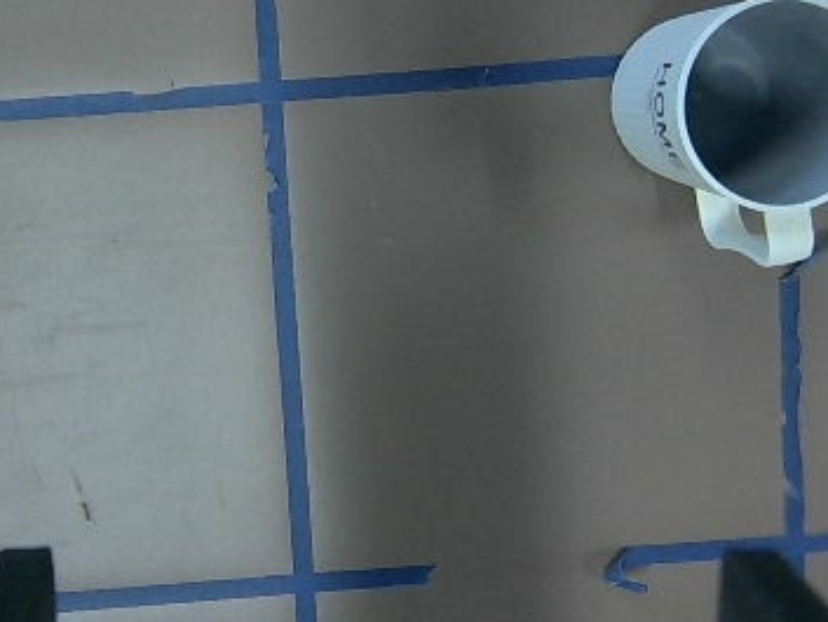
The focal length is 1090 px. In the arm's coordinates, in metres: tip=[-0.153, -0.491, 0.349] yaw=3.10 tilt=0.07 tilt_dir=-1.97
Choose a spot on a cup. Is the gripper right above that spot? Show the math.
Cup: pixel (754, 99)
Where the gripper would land: (309, 272)
Error right in the picture: about 0.206 m
Error up in the picture: about 0.078 m
Picture right, in the arm's axes = (cos(yaw), sin(yaw)) = (cos(3.10), sin(3.10)) = (-0.999, 0.042)
Picture up, in the arm's axes = (-sin(yaw), cos(yaw)) = (-0.042, -0.999)
Move = error right * picture right + error up * picture up = 0.206 * (-0.999, 0.042) + 0.078 * (-0.042, -0.999) = (-0.209, -0.069) m
New position = tip + move = (-0.153, -0.491) + (-0.209, -0.069) = (-0.362, -0.560) m
Length of the move = sqrt((-0.209)^2 + (-0.069)^2) = 0.220 m
Lined up (within 0.02 m)? 0.220 >= 0.02, so no
